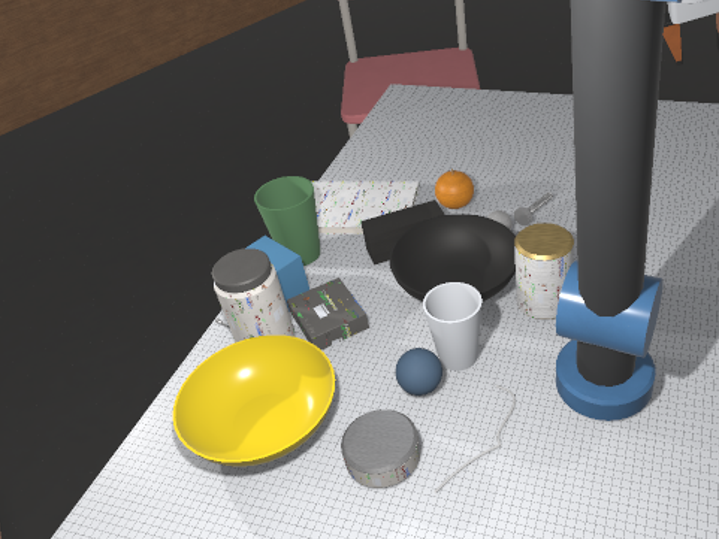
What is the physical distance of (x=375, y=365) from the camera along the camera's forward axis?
0.934m

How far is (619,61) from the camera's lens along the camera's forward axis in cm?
50.5

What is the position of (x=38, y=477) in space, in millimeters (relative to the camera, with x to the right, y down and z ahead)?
(-814, 534, 1989)

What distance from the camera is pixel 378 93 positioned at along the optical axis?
2.340 m

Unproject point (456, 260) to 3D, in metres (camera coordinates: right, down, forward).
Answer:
(0.143, -0.013, 1.055)

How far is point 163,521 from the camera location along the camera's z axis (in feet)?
2.676

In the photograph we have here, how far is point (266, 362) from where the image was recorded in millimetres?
941

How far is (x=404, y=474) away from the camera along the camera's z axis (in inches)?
30.99

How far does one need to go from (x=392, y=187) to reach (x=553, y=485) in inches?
23.64

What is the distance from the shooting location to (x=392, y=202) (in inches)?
46.32

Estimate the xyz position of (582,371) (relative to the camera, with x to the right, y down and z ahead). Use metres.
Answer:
(0.255, 0.116, 0.811)

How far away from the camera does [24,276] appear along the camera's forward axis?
8.792 feet

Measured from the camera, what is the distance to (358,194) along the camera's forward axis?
1208 millimetres
